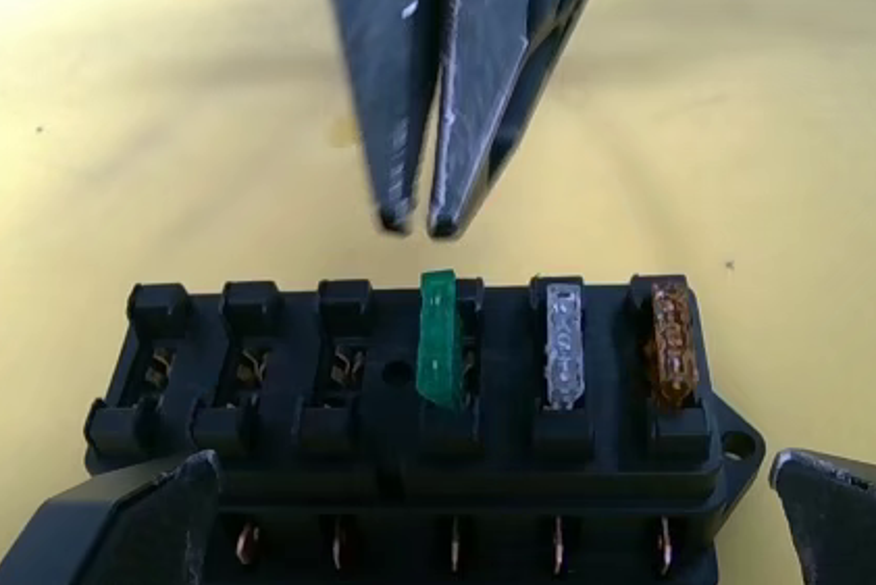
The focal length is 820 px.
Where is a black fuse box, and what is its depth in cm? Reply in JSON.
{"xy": [369, 496], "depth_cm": 11.4}
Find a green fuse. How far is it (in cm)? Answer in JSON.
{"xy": [440, 321], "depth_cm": 11.3}
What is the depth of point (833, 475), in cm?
8.8
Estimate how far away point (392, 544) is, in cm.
12.2
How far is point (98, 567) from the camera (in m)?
0.068
